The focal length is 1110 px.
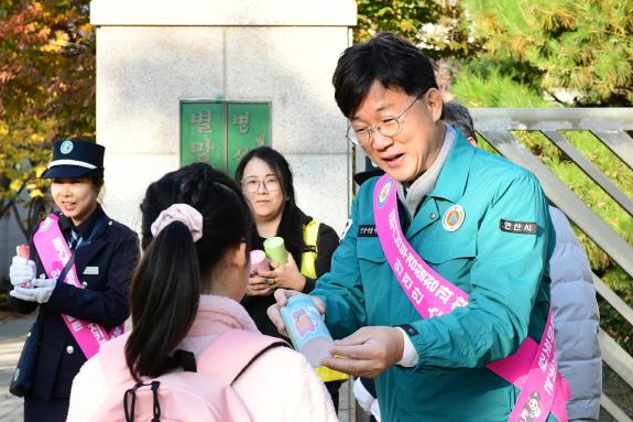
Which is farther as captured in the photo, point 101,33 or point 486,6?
point 486,6

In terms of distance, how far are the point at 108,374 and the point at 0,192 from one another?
2886 cm

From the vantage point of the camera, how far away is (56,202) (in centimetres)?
490

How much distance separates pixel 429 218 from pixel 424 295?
0.66 ft

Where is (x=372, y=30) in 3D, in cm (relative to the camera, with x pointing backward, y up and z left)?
(-1392, 226, -70)

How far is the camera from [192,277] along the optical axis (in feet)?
7.28

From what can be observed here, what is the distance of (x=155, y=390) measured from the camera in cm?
211

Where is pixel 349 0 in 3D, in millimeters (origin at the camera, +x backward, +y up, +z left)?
(-6692, 1265, -199)

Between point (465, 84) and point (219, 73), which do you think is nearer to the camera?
point (219, 73)

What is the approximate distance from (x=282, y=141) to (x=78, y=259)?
7.12 feet

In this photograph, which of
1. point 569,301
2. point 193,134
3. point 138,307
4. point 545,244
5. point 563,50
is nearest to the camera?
point 138,307

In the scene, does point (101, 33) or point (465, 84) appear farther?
point (465, 84)

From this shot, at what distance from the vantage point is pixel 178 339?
2.20 metres

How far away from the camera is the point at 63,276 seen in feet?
15.7

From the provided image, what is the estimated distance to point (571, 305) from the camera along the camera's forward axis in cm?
360

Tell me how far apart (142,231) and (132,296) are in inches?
9.1

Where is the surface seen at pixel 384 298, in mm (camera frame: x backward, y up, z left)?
(-2854, -223, -175)

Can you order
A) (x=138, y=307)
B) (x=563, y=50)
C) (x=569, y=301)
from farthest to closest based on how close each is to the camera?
(x=563, y=50), (x=569, y=301), (x=138, y=307)

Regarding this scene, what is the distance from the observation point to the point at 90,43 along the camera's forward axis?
1447cm

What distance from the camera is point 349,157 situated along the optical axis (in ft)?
22.3

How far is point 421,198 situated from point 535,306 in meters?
0.39

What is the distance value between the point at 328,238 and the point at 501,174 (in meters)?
2.26

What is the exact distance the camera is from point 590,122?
5.85 m
